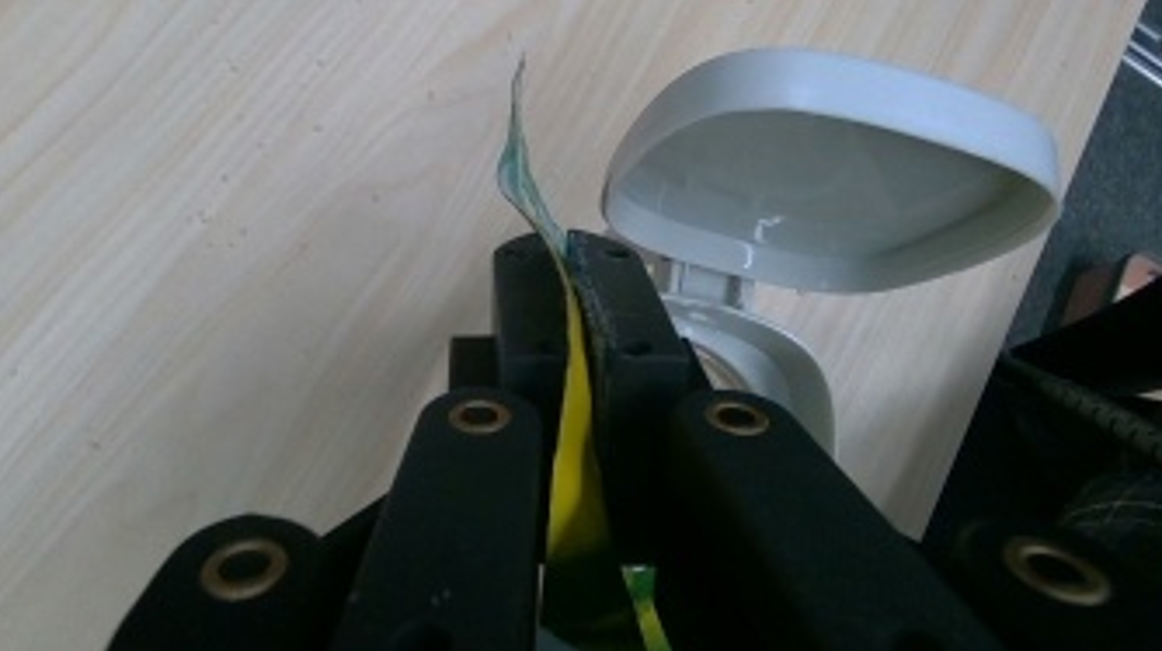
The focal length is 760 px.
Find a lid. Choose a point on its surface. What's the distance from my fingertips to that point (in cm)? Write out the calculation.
Where the fingertips would meet: pixel (558, 297), depth ≈ 11.4 cm
Lid: pixel (819, 168), depth ≈ 15.0 cm
Ahead = object depth - fingertip depth = 15.0 - 11.4 = 3.6 cm
Right of the fingertips ≈ 5.5 cm
Down from the fingertips ≈ -2.3 cm
Total distance = √(ahead² + right² + down²) = √(3.6² + 5.5² + (-2.3)²) = 7.0 cm
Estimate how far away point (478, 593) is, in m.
0.051
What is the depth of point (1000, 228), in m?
0.142
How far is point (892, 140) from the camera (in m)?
0.134
